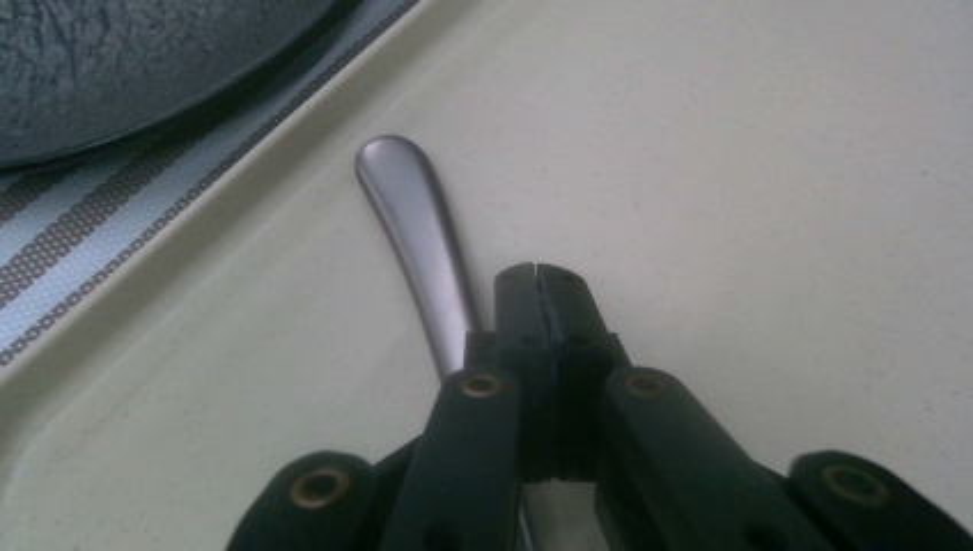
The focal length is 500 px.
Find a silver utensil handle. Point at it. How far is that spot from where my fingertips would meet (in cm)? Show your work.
Where the fingertips would meet: pixel (529, 308), depth ≈ 11.4 cm
Silver utensil handle: pixel (414, 226), depth ≈ 12.3 cm
Forward = object depth − fingertip depth = 12.3 − 11.4 = 0.9 cm
Right of the fingertips ≈ -2.7 cm
Down from the fingertips ≈ -2.0 cm
Distance = √(forward² + right² + down²) = √(0.9² + (-2.7)² + (-2.0)²) = 3.5 cm
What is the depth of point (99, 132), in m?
0.125
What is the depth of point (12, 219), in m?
0.138
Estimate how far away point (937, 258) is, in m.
0.118
